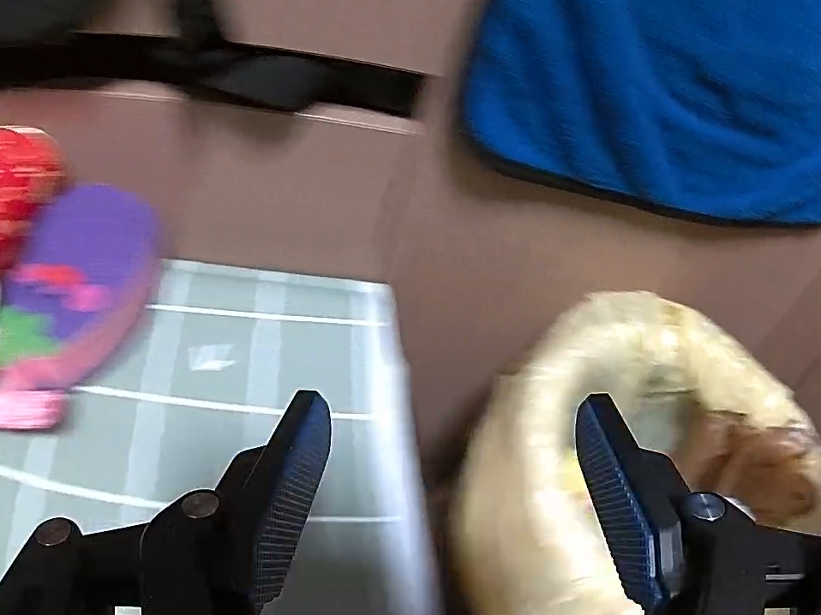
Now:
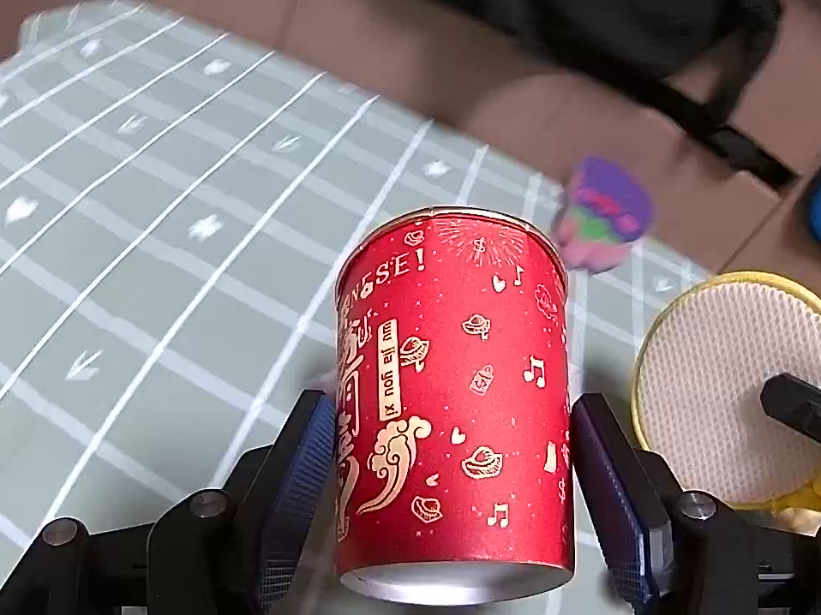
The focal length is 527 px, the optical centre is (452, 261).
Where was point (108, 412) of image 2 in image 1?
out of view
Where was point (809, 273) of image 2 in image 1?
[532, 226]
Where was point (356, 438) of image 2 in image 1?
out of view
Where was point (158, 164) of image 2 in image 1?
out of view
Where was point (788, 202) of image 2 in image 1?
[432, 127]
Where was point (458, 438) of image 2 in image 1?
out of view
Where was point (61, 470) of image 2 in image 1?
out of view
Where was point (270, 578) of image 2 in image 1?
on the gripper
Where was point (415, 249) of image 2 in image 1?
out of view
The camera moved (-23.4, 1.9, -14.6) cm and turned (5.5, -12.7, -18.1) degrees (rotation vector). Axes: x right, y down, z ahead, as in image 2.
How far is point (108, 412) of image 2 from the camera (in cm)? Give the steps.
Match in image 1: out of view, so can't triangulate
Depth by eye: about 16.4 cm
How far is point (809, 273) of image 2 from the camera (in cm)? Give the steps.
Match in image 1: (532, 226)
Lens distortion: too large to triangulate
Depth by eye: about 42.8 cm
